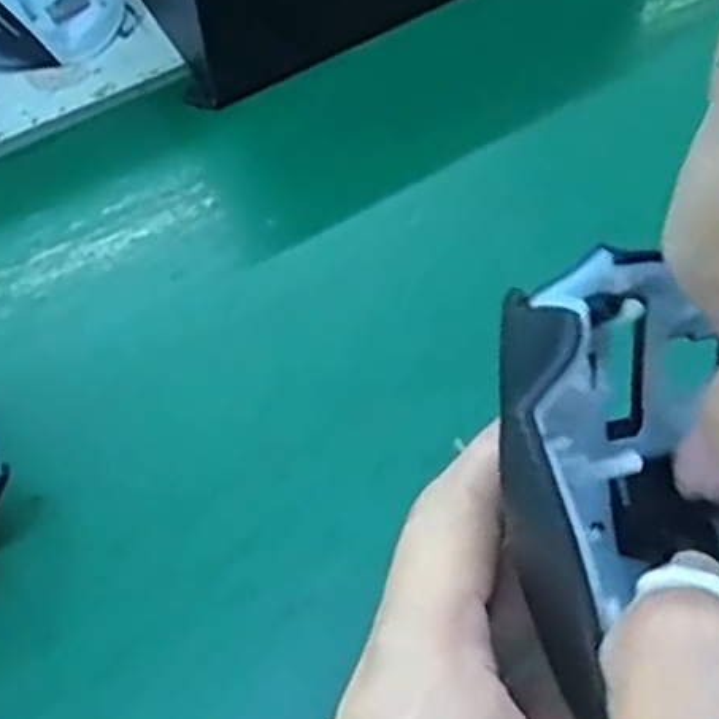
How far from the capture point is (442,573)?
0.524ft

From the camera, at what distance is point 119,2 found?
41.7 cm

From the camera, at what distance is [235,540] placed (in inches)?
12.74

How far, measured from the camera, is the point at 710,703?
0.414 ft

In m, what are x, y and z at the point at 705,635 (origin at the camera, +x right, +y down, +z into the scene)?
(0.045, 0.037, 0.131)

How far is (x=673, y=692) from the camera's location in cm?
12.8

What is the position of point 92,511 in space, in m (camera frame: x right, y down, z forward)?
(-0.089, 0.051, 0.325)

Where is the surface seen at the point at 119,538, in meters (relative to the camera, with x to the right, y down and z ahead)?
(-0.079, 0.060, 0.322)

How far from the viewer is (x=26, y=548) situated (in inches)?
12.58

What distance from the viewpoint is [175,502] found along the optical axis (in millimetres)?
327

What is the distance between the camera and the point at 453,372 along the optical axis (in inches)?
13.79

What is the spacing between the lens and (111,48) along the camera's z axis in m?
0.41
